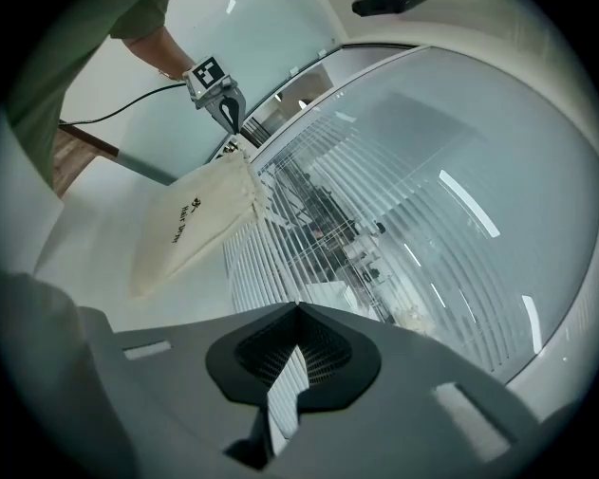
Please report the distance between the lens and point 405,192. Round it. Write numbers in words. Twenty-eight centimetres
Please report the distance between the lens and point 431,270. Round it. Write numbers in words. Twenty-two centimetres
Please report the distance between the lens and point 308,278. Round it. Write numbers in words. Thirty-seven centimetres
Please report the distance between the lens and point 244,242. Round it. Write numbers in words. Fifty-three centimetres
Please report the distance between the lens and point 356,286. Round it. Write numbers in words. Thirty centimetres
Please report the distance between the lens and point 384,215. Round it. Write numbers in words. Thirty centimetres
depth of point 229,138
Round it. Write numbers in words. One hundred thirteen centimetres
